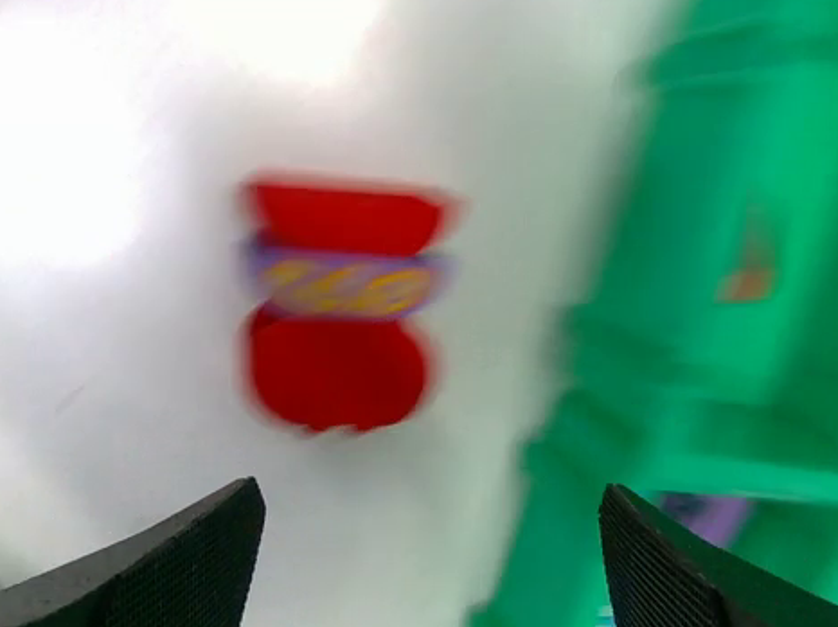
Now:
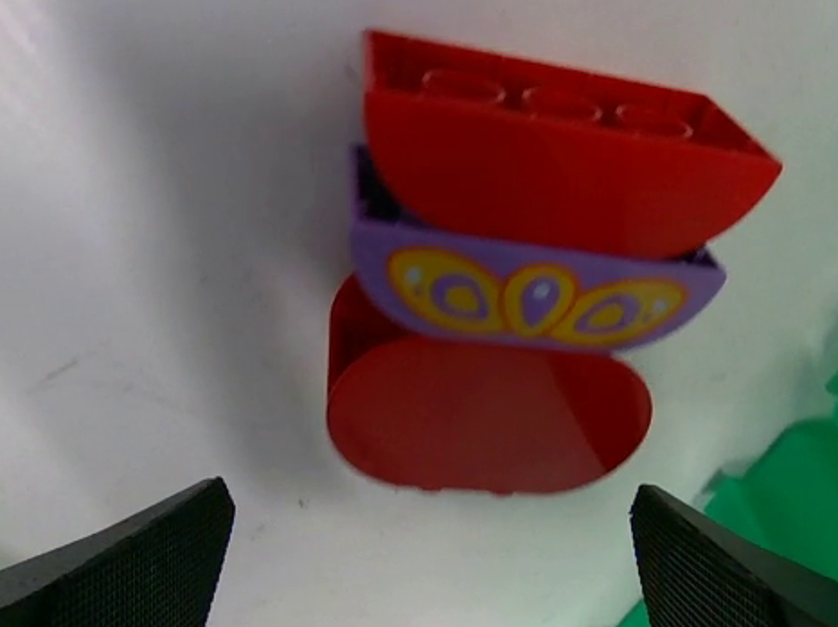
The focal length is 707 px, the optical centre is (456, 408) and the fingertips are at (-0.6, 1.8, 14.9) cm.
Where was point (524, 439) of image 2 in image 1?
[357, 384]
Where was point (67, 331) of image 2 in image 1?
[78, 366]
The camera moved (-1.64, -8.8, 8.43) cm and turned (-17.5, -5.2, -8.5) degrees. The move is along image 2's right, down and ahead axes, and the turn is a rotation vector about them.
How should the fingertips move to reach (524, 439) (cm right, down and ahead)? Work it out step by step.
In image 1: (357, 384)
Lens distortion: small
Without the rotation = (357, 384) rotated by (17.5, 5.2, 8.5) degrees = (439, 150)
Parallax in y = 150 - 439 = -289 px
Pixels from centre = 150 - 408 = -258 px
Depth = (focal length * move down - pixels from centre * move ahead) / parallax = (707 * (-8.8) - (-258) * 8.43) / (-289) = (-6221.6 - (-2174.94)) / (-289) = -4046.66 / (-289) = 14.0 cm
Right of the camera = (x - centre x) * depth / focal length = (524 - 456) * 14.0 / 707 = 1.3 cm
Down from the camera = (y - centre y) * depth / focal length = (439 - 408) * 14.0 / 707 = 0.6 cm
From the fingertips = (right, down, depth) - fingertips = (1.3, 0.6, 14.0) - (-0.6, 1.8, 14.9) = (1.9, -1.2, -0.9) cm
If I closed now, would that point be between the fingertips? maybe
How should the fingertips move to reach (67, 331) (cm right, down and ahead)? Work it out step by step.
In image 1: (78, 366)
Lens distortion: small
Without the rotation = (78, 366) rotated by (17.5, 5.2, 8.5) degrees = (158, 91)
Parallax in y = 91 - 331 = -240 px
Pixels from centre = 91 - 408 = -317 px
Depth = (focal length * move down - pixels from centre * move ahead) / parallax = (707 * (-8.8) - (-317) * 8.43) / (-240) = (-6221.6 - (-2672.31)) / (-240) = -3549.29 / (-240) = 14.8 cm
Right of the camera = (x - centre x) * depth / focal length = (67 - 456) * 14.8 / 707 = -8.1 cm
Down from the camera = (y - centre y) * depth / focal length = (331 - 408) * 14.8 / 707 = -1.6 cm
From the fingertips = (right, down, depth) - fingertips = (-8.1, -1.6, 14.8) - (-0.6, 1.8, 14.9) = (-7.5, -3.4, -0.1) cm
If I closed now, would that point be between the fingertips? no
